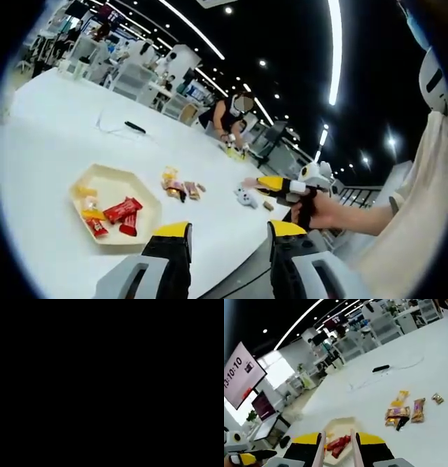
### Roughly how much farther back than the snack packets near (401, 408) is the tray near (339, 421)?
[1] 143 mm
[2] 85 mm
1

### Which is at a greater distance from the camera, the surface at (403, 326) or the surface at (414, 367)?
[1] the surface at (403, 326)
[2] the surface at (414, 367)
1

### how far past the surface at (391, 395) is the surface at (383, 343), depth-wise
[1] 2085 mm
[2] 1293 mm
2

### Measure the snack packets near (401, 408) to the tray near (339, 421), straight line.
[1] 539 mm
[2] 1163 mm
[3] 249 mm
3

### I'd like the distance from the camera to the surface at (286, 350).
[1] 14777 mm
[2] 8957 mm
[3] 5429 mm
3

